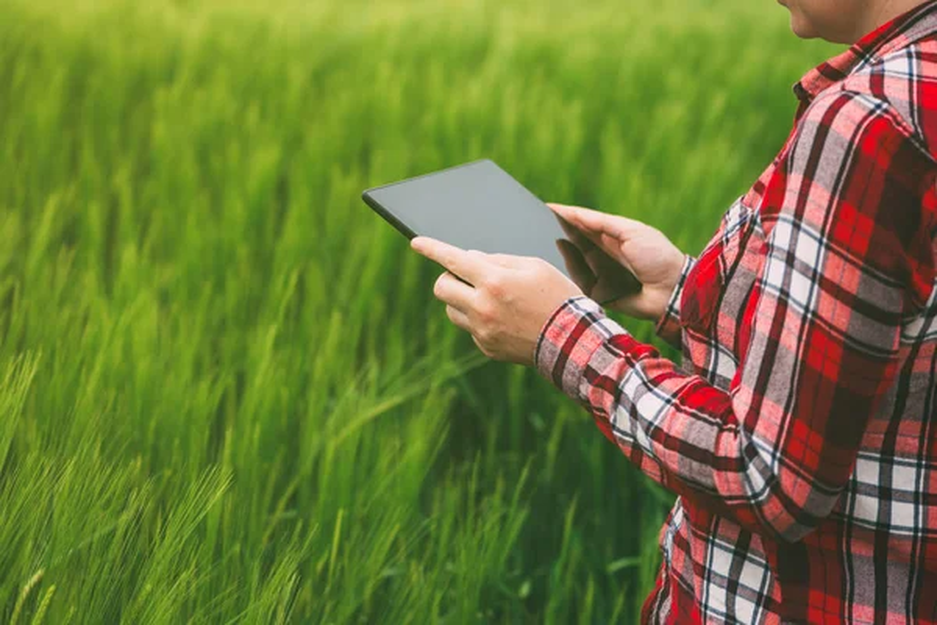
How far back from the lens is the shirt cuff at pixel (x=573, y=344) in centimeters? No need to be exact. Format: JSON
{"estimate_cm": 115}
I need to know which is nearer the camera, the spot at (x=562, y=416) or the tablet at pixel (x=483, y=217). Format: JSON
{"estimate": "tablet at pixel (x=483, y=217)"}
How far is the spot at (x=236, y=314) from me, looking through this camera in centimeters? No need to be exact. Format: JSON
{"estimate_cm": 185}
